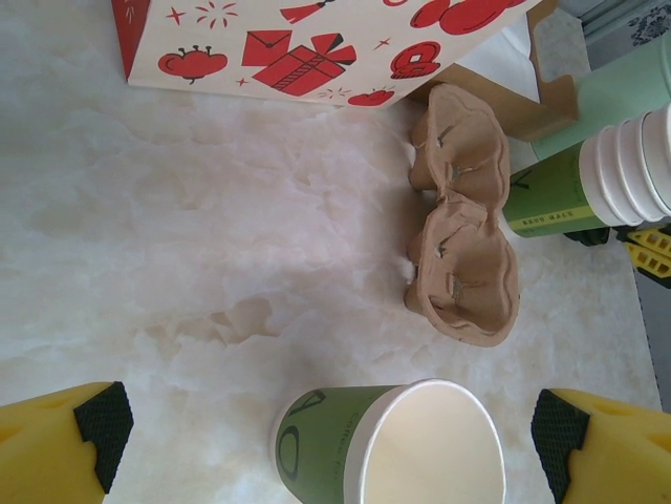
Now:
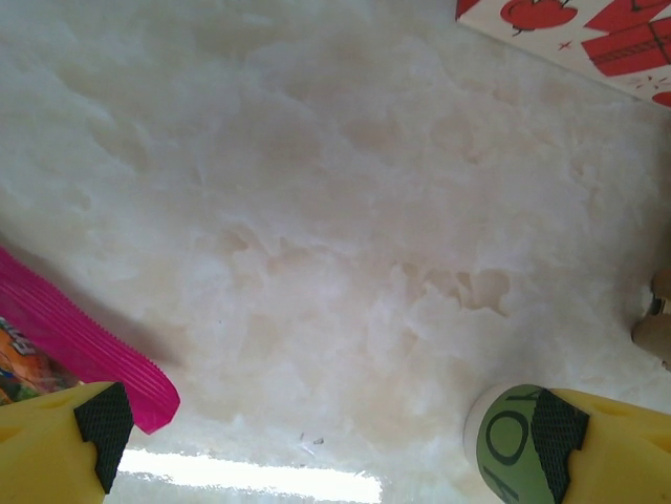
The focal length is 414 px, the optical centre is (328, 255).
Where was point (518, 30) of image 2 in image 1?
[191, 80]
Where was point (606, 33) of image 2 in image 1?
[264, 66]
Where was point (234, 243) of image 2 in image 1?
out of view
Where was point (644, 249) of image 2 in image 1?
[390, 228]
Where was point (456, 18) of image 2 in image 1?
[126, 82]
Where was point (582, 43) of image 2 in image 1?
[253, 77]
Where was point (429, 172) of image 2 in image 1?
[145, 233]
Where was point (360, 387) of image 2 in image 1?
[137, 467]
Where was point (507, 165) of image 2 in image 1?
[230, 199]
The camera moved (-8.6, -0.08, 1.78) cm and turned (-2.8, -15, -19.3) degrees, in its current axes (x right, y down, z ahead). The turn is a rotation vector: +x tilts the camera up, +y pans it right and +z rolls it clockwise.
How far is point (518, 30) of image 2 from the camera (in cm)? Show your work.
Same point in image 1: (191, 80)
Lens distortion: small
With the camera's turn undone = (191, 80) rotated by (2.8, 15, 19.3) degrees = (367, 44)
Shift in x = 367 - 518 = -151 px
Pixels from centre = 367 - 328 = 39 px
Depth = (focal length · move right - pixels from centre · move ahead) / shift = (414 · (-8.6) - 39 · 1.78) / (-151) = (-3560.4 - 69.42) / (-151) = -3629.82 / (-151) = 24.0 cm
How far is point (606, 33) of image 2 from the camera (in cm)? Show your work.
Same point in image 1: (264, 66)
Lens distortion: small
With the camera's turn undone = (264, 66) rotated by (2.8, 15, 19.3) degrees = (443, 46)
Shift in x = 443 - 606 = -163 px
Pixels from centre = 443 - 328 = 115 px
Depth = (focal length · move right - pixels from centre · move ahead) / shift = (414 · (-8.6) - 115 · 1.78) / (-163) = (-3560.4 - 204.7) / (-163) = -3765.1 / (-163) = 23.1 cm
